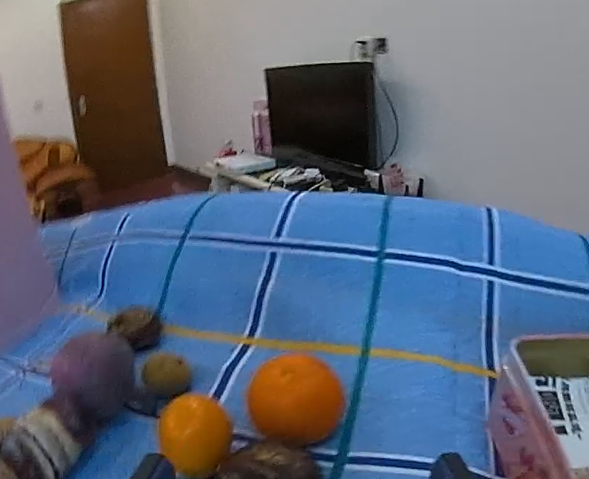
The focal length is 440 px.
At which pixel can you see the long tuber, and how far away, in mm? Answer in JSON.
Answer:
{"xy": [26, 455], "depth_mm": 155}

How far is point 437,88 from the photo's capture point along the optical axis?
4.930 ft

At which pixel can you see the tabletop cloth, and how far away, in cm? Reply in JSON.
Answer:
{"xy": [428, 315], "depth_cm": 27.1}

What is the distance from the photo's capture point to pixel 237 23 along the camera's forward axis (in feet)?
8.740

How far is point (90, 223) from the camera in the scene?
1.350 feet

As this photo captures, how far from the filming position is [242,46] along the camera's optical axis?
2690 millimetres

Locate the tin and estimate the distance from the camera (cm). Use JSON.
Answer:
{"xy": [521, 459], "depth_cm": 15.0}

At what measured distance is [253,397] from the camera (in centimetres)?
19.6

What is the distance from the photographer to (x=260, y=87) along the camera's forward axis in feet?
8.545

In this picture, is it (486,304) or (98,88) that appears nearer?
(486,304)

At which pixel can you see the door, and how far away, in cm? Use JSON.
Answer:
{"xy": [112, 85], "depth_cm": 400.2}

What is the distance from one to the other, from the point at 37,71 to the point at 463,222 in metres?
4.493

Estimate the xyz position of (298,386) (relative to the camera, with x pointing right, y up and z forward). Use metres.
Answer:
(0.002, -0.066, 0.191)

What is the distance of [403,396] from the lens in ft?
0.712

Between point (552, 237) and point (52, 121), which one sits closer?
point (552, 237)

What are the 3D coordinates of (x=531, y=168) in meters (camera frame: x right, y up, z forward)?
(0.734, 0.262, 1.243)

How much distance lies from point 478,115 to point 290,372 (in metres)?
1.426

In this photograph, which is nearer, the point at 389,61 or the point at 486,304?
the point at 486,304

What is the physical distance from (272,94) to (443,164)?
1029 millimetres

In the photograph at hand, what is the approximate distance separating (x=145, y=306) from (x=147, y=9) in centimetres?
464.0

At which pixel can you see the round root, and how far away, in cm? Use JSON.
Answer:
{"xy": [95, 376], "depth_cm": 19.8}

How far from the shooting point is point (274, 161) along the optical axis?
7.529 ft
